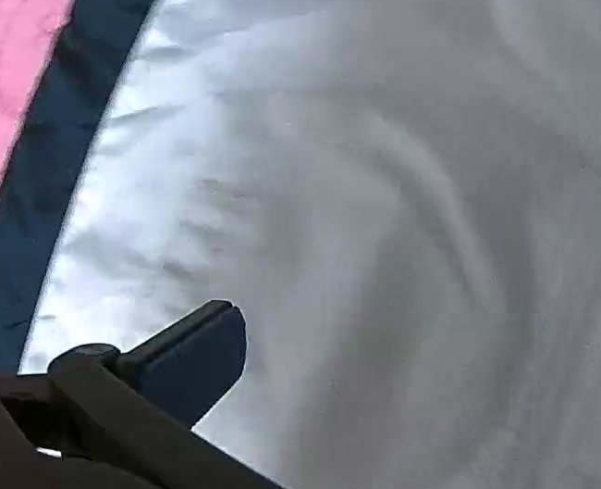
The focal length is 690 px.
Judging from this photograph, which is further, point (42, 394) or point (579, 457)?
point (579, 457)

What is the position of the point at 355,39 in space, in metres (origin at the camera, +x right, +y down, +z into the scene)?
(0.020, -0.079, 0.262)

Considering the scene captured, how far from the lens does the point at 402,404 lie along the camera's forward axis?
9.38 inches

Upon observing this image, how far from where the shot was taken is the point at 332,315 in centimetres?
24.7

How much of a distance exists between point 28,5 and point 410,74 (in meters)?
0.199

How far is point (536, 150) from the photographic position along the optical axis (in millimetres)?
243

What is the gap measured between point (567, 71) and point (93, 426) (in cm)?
22.2

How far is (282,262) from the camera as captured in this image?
0.834 ft

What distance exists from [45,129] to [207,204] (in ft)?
0.292

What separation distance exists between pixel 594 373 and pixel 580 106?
0.100 metres

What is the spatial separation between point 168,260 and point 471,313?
0.113 meters

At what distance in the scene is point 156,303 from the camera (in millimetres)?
261

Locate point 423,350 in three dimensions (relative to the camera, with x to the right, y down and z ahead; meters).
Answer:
(0.042, 0.037, 0.240)

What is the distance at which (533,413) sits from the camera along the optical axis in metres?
0.230

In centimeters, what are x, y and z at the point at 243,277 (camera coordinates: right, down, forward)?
(-2.1, 1.2, 25.6)

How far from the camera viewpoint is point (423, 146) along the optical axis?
0.822ft

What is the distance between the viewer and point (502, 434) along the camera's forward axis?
230mm

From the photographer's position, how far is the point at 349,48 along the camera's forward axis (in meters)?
0.262

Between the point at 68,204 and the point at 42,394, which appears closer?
the point at 42,394

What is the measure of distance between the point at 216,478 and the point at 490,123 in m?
0.203

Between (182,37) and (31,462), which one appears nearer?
(31,462)
